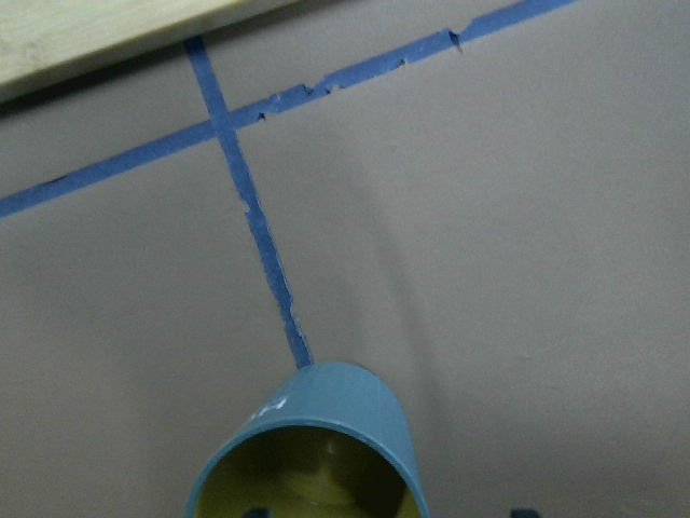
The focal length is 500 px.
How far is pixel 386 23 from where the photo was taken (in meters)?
0.268

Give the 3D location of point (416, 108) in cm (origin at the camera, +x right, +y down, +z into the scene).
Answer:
(3.8, -8.0, 26.8)

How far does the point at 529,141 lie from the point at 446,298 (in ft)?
0.308

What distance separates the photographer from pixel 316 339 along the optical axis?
0.892 ft

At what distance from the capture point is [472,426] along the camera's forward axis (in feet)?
0.876

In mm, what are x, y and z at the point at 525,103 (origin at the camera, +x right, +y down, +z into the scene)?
(95, -82, 264)

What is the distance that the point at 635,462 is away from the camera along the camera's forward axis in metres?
0.261

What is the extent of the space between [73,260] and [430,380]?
209 mm

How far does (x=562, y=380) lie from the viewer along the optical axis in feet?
0.866

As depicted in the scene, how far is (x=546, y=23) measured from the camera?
0.263 metres

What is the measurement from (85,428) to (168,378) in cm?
5.7

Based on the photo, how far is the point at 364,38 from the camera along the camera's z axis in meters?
0.268

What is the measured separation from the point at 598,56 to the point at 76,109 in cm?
28.6

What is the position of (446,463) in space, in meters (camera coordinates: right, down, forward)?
(0.054, 0.111, 0.268)

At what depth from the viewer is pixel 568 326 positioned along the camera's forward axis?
0.865 ft

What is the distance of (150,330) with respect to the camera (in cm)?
27.8

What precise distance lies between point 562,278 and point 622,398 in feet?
0.230

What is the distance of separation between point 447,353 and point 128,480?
7.55 inches
